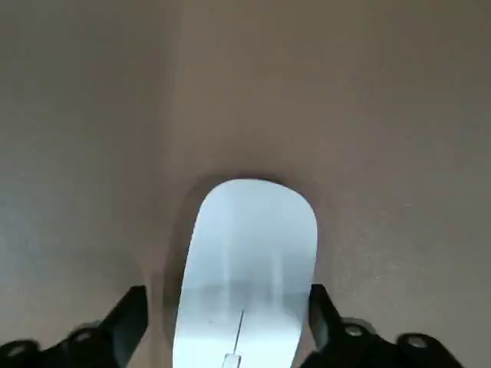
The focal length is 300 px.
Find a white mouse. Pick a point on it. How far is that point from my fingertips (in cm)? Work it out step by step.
Where the fingertips would meet: at (230, 289), depth ≈ 15.6 cm
White mouse: at (251, 261), depth ≈ 13.3 cm
Forward = object depth − fingertip depth = 13.3 − 15.6 = -2.3 cm
Right of the fingertips ≈ 1.1 cm
Down from the fingertips ≈ -2.1 cm
Distance = √(forward² + right² + down²) = √((-2.3)² + 1.1² + (-2.1)²) = 3.3 cm
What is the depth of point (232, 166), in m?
0.141
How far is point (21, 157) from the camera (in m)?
0.139
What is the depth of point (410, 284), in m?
0.148
